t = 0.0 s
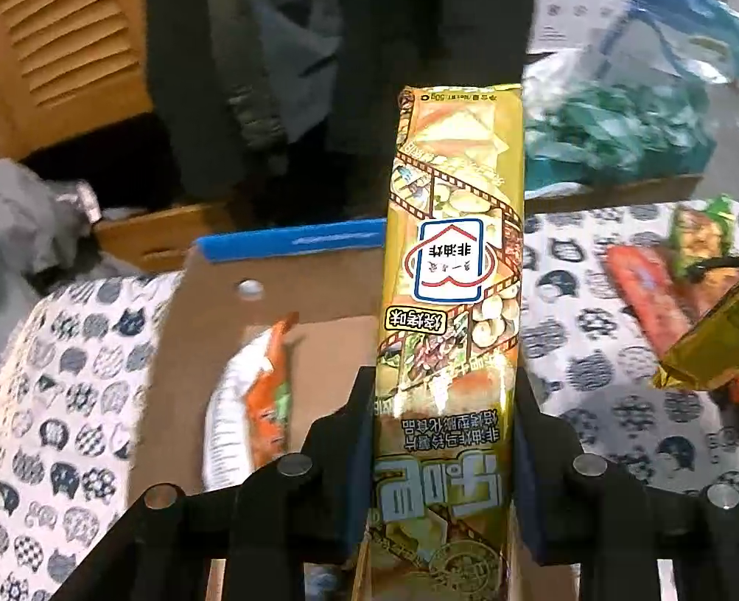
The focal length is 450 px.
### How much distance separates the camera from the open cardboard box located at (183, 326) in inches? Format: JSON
{"answer_in": 12.1}

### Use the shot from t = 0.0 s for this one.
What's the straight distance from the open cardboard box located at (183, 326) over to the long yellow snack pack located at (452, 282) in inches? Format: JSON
{"answer_in": 9.8}

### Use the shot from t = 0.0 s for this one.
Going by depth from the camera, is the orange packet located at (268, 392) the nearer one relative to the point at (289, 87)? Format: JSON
{"answer": true}

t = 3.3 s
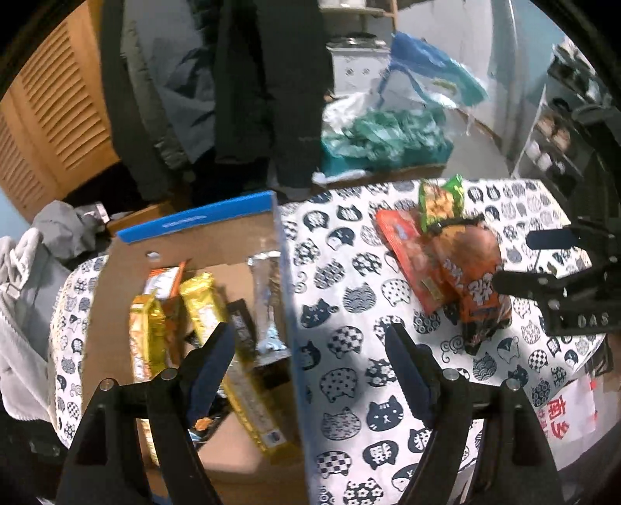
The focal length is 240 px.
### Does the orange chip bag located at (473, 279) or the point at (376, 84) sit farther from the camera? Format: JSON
{"answer": "point at (376, 84)"}

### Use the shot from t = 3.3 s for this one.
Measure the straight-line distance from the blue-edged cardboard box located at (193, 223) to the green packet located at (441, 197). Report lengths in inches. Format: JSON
{"answer_in": 11.8}

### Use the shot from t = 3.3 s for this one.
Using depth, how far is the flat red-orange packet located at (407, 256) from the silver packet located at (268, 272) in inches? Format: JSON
{"answer_in": 6.9}

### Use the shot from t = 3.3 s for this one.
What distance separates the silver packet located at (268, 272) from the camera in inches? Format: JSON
{"answer_in": 11.3}

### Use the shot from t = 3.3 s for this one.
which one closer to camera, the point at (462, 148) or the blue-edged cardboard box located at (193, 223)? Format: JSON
{"answer": "blue-edged cardboard box located at (193, 223)"}

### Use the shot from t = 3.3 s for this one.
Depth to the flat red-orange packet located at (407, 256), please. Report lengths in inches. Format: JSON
{"answer_in": 11.1}

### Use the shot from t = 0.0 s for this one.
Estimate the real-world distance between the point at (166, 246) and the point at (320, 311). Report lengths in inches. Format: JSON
{"answer_in": 23.5}

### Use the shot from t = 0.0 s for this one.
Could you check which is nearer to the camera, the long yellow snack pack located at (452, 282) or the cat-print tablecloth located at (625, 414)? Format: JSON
{"answer": "long yellow snack pack"}

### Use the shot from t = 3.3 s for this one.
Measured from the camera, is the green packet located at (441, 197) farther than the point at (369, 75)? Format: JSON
{"answer": false}

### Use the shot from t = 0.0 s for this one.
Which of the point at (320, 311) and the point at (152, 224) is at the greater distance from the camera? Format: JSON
{"answer": "point at (152, 224)"}

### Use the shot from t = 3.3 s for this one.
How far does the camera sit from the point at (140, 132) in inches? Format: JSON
{"answer_in": 14.8}

